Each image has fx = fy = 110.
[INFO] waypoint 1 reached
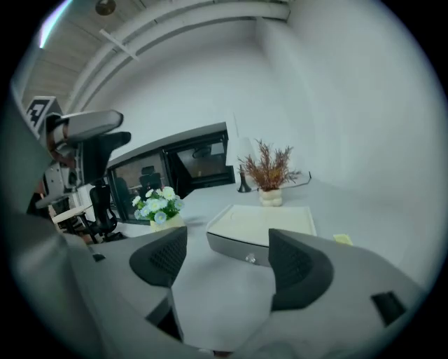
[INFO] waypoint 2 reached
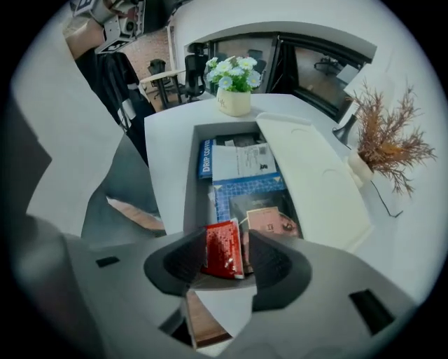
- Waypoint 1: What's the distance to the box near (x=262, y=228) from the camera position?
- 21.7 centimetres.
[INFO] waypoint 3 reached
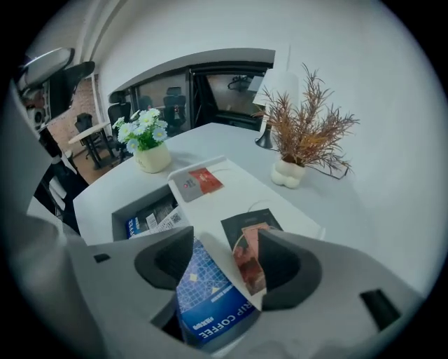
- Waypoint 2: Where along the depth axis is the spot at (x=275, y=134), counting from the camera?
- 15.8 centimetres.
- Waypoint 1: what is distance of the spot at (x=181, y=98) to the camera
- 92.2 centimetres.
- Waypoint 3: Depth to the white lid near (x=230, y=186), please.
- 18.1 centimetres.
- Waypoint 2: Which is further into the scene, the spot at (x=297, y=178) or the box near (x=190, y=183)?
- The box near (x=190, y=183).
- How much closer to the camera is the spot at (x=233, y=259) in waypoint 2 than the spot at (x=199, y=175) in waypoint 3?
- 10.4 centimetres.
